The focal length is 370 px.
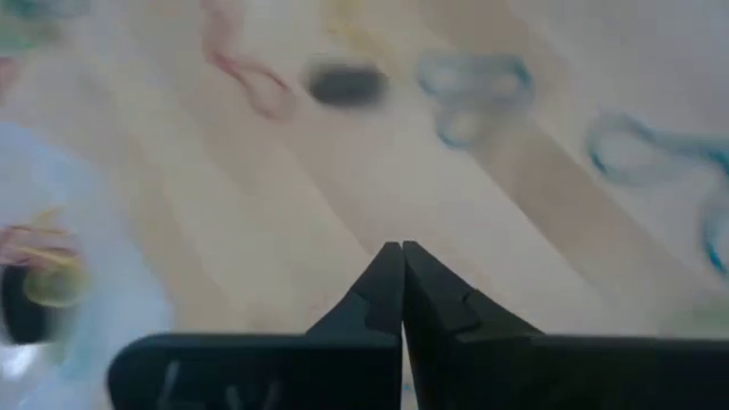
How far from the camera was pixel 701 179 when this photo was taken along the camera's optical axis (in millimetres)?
218

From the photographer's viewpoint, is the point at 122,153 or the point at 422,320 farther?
the point at 122,153

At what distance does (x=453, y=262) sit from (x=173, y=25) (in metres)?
0.303

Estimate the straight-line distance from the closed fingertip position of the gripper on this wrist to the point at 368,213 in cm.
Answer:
13.7

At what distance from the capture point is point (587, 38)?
25.3cm

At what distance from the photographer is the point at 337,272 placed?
0.784ft

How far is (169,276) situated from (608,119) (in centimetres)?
31.2

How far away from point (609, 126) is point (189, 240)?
292mm

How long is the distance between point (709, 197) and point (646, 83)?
8.0 centimetres

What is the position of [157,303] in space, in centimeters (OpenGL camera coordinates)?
(-14.1, -6.8, -25.2)

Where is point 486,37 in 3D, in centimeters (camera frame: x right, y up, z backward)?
(8.9, 12.0, -26.5)

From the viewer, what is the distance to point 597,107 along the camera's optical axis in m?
0.239

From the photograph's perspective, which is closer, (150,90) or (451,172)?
(451,172)

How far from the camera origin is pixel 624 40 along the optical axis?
24.8 centimetres

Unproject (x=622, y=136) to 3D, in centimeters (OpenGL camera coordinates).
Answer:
(16.4, 4.3, -23.2)

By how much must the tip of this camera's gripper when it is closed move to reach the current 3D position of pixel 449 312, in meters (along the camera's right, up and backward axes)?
(0.005, -0.001, 0.043)

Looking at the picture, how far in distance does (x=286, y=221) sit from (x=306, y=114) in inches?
3.18

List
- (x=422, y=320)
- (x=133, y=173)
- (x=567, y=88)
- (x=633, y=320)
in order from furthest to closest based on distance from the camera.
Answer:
1. (x=133, y=173)
2. (x=567, y=88)
3. (x=633, y=320)
4. (x=422, y=320)

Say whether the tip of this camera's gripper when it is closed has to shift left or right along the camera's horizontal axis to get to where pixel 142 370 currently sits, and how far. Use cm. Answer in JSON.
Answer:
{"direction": "left", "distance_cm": 3.1}

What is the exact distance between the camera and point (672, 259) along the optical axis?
209mm

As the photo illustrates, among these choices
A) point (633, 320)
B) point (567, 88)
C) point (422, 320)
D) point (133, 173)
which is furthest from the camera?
point (133, 173)

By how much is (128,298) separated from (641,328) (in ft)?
1.058

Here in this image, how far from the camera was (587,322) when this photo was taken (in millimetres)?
208

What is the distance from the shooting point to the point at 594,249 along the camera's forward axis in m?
0.217

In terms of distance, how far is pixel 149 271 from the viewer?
0.852ft

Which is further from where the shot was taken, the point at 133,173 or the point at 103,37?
the point at 103,37

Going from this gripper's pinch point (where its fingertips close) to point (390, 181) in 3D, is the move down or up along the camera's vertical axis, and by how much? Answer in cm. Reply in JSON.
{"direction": "up", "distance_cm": 3.4}
